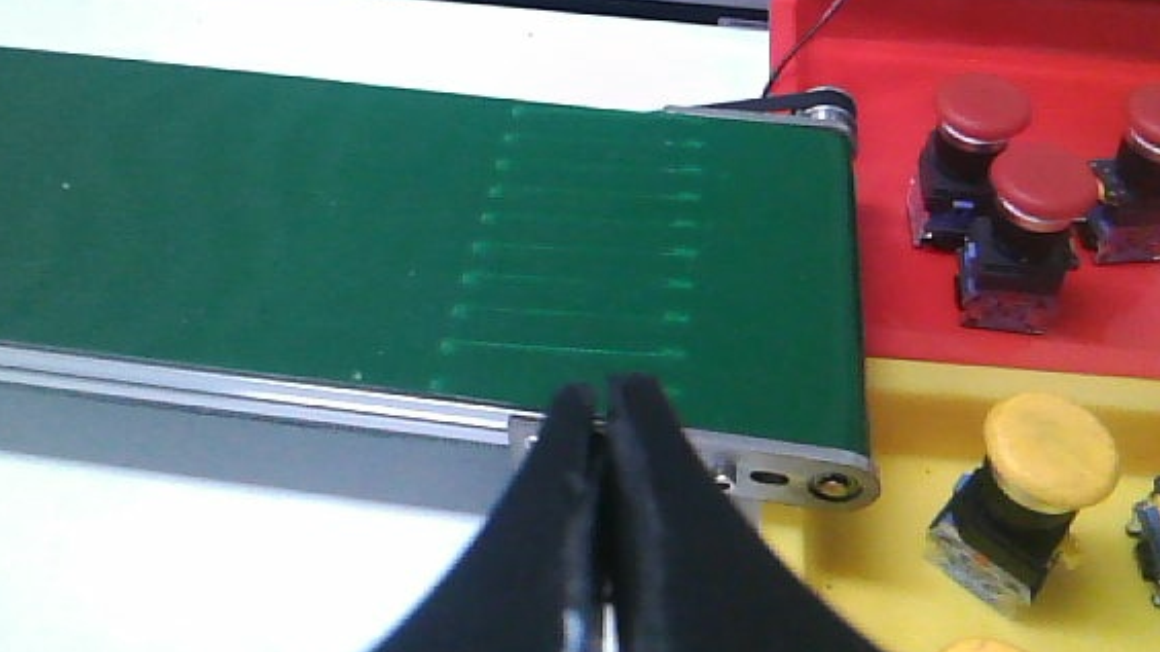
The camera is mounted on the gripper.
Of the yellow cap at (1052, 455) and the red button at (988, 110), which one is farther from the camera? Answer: The more distant is the red button.
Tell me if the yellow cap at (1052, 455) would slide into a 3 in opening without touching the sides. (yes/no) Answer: yes
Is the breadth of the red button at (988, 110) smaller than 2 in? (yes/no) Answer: yes
